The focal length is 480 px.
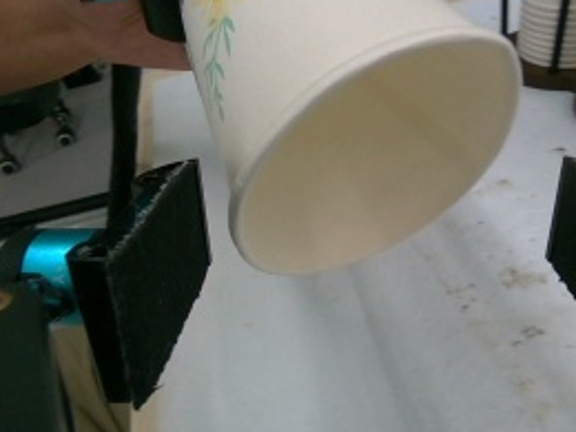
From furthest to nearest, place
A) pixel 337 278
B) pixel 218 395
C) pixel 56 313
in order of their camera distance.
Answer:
pixel 337 278 → pixel 218 395 → pixel 56 313

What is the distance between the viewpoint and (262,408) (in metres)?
0.202

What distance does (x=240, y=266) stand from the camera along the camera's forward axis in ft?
0.883

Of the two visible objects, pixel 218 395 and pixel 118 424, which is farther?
pixel 118 424

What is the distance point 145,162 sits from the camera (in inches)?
15.23

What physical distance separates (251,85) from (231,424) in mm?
155

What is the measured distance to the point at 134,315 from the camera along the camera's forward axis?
0.261 feet

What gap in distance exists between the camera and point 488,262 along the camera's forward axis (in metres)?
0.233

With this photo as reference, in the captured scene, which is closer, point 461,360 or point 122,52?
point 461,360

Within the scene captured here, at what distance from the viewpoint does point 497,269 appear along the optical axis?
8.99 inches

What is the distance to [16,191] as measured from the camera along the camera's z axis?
1744 millimetres

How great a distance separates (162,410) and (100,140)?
1868 mm

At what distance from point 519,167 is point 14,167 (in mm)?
1952

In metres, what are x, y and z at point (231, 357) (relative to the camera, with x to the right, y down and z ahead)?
(-0.025, 0.065, 0.224)

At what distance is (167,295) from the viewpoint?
9.2cm

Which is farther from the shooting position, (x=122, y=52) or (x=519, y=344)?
(x=122, y=52)

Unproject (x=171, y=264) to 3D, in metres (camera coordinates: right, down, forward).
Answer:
(-0.022, 0.009, 0.094)

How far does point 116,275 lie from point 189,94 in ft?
1.363

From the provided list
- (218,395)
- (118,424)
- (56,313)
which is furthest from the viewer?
(118,424)

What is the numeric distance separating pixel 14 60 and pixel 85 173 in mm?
1550

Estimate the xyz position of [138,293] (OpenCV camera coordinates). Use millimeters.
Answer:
(-24, 13, 81)

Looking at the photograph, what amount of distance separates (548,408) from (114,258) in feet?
0.564

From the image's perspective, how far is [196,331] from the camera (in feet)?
0.792
